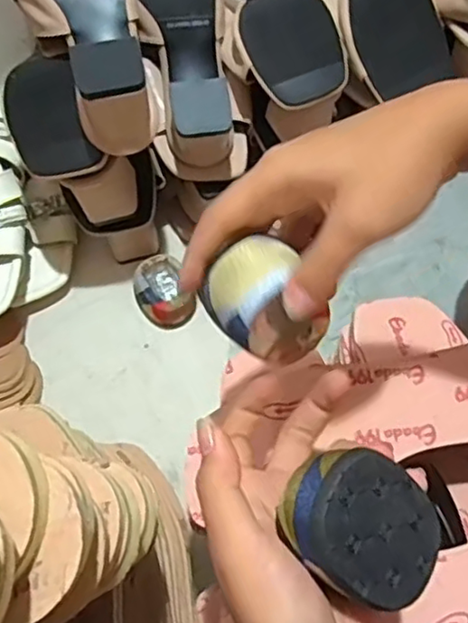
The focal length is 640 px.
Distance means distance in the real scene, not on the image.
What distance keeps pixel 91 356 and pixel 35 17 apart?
0.29 metres

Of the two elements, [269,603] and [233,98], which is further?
[233,98]

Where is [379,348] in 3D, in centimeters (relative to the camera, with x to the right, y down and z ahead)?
(10.6, 2.7, 46.2)

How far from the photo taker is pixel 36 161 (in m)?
0.49

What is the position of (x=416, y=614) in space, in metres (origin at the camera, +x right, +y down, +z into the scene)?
(0.097, 0.160, 0.340)

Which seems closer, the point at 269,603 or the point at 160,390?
the point at 269,603

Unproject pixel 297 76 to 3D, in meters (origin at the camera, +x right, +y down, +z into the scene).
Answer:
(0.051, -0.190, 0.507)

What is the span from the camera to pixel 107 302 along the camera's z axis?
2.038 ft

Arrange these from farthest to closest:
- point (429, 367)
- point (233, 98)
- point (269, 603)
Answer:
point (233, 98), point (429, 367), point (269, 603)

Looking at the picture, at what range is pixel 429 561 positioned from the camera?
25.1cm

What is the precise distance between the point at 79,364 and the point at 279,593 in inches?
15.95

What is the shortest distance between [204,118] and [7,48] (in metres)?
0.27

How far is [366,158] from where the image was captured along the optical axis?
24.9cm

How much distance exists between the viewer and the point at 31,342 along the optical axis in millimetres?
613

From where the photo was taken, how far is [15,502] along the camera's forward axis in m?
0.18

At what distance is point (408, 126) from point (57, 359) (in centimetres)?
44.4

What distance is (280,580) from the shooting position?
0.23m

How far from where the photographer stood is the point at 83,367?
0.60 m

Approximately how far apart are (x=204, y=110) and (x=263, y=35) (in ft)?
0.26

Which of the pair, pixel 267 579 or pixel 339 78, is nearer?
pixel 267 579

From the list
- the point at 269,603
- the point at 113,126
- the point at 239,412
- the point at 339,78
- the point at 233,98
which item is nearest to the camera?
the point at 269,603

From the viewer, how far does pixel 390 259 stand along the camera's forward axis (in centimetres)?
61.6

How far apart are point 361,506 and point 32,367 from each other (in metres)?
0.42
